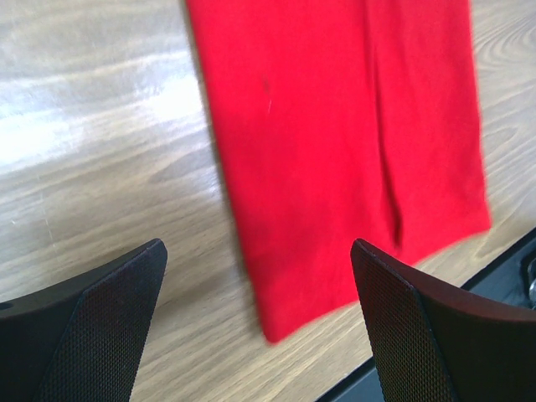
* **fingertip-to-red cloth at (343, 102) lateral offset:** Right by 2.1 in
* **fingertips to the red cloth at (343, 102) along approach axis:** 4.0 in
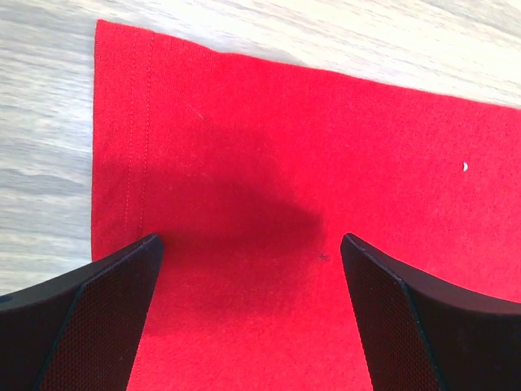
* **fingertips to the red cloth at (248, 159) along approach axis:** 1.1 in
